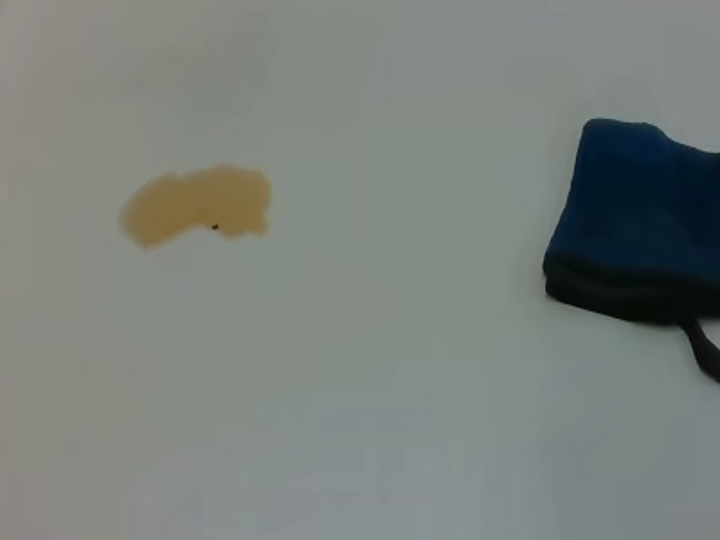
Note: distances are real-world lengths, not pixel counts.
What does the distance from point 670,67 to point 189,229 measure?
0.289 metres

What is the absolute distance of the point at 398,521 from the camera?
0.486m

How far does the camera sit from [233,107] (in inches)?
25.63

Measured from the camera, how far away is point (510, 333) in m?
0.538

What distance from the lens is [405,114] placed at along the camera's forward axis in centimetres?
63.5

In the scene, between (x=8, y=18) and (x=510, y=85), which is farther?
(x=8, y=18)

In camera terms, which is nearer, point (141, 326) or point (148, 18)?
point (141, 326)

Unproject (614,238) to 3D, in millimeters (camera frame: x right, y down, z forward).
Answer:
(126, -16, 540)

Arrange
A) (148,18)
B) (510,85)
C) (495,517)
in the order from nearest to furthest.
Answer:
(495,517)
(510,85)
(148,18)

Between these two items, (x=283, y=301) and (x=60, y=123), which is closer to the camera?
(x=283, y=301)

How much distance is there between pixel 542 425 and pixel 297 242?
168 mm

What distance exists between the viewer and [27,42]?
2.298 feet

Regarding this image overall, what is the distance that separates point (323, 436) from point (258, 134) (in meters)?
0.201

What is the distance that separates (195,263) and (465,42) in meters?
0.216

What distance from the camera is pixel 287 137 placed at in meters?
0.633

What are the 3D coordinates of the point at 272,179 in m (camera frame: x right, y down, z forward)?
(-0.048, -0.050, 0.615)

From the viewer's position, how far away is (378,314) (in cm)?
55.3

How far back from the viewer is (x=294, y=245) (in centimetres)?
58.5

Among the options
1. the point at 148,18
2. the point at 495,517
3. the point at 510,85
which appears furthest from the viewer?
the point at 148,18

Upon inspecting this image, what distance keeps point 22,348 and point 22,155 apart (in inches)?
5.23

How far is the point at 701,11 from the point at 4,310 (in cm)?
43.3

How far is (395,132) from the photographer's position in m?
0.627

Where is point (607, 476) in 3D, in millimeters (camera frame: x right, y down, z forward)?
(112, 93, 487)
